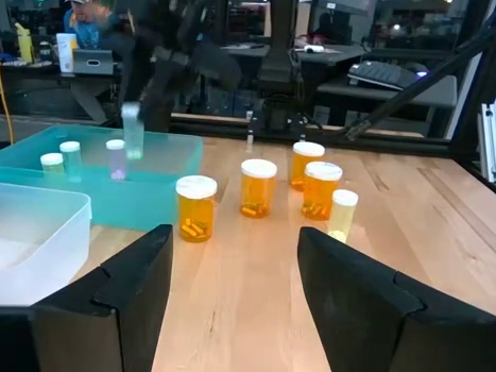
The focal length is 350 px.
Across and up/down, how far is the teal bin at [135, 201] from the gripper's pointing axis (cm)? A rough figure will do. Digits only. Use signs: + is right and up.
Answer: (-9, -10)
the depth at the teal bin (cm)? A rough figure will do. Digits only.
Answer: 39
